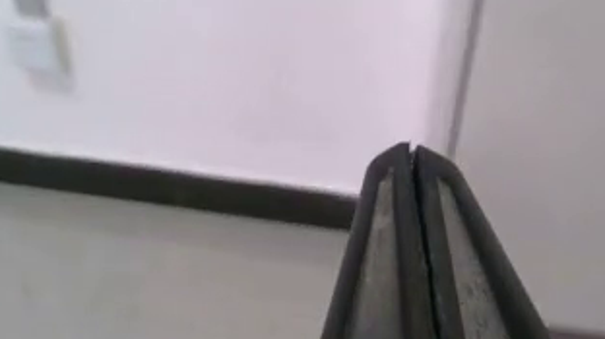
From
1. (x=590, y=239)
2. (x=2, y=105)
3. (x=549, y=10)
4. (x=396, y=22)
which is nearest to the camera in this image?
(x=549, y=10)

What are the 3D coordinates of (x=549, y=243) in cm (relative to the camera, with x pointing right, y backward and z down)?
(22.4, -55.5, 6.7)

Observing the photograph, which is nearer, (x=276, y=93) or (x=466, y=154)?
(x=466, y=154)

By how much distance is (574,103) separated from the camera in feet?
1.549

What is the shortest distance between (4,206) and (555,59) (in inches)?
29.70

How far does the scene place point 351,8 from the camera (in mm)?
708

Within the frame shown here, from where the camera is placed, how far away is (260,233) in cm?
86.1

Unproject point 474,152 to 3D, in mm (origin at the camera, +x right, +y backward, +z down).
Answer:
(141, -512, -14)

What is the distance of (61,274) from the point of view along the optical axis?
0.813 meters

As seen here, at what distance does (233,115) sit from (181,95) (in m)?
0.069

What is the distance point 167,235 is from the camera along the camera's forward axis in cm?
86.1

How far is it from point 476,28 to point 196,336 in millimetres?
486

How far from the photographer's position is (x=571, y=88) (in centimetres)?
46.5

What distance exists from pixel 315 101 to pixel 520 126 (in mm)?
331

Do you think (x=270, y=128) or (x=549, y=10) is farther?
(x=270, y=128)

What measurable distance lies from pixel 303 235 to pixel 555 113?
1.466 ft

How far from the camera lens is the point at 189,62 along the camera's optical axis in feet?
2.566

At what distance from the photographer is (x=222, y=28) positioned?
0.750 metres

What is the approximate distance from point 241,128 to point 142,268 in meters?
0.218

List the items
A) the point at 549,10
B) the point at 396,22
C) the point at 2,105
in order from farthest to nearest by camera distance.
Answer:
the point at 2,105, the point at 396,22, the point at 549,10

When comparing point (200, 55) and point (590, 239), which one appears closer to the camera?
point (590, 239)

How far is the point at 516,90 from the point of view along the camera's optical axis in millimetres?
474

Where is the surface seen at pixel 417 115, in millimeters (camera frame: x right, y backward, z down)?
(138, -757, -65)
